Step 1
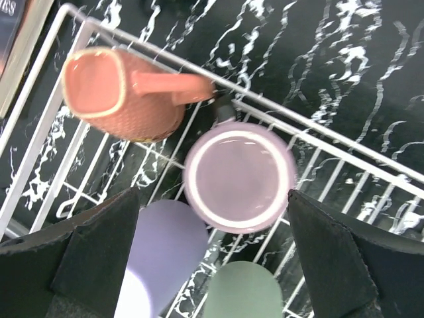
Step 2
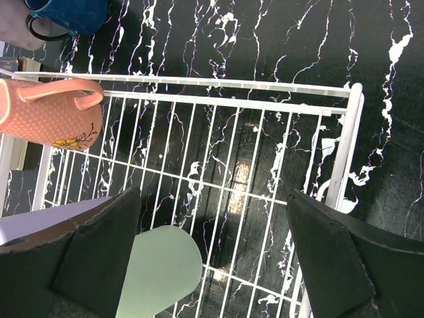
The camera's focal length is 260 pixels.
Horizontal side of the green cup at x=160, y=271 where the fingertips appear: right
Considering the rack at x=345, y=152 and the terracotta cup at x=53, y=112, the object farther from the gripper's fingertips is the terracotta cup.
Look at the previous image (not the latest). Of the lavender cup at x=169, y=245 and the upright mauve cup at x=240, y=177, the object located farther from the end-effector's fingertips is the lavender cup.
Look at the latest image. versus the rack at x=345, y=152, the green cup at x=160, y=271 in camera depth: farther
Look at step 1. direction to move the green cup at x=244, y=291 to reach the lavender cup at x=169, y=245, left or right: left
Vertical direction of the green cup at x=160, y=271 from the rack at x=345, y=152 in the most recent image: down
